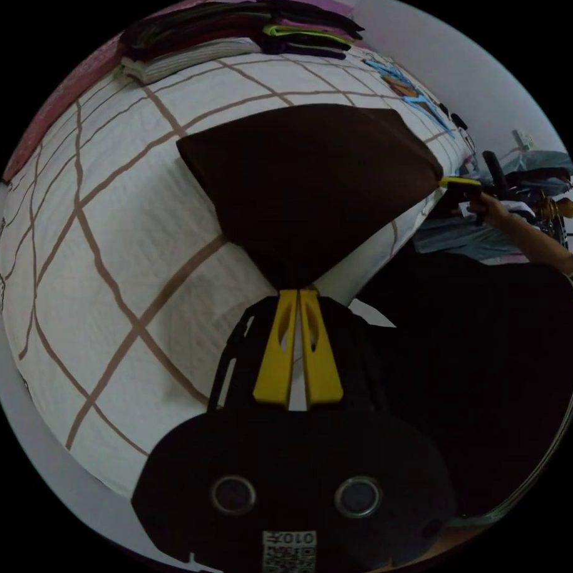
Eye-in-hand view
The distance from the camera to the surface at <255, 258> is 0.217m.
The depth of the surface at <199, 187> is 0.210m.
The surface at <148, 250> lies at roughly 0.190m from the camera.
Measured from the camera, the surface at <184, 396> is 0.198m away.
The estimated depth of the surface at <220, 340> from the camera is 0.212m.
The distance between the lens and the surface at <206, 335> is 0.208m.
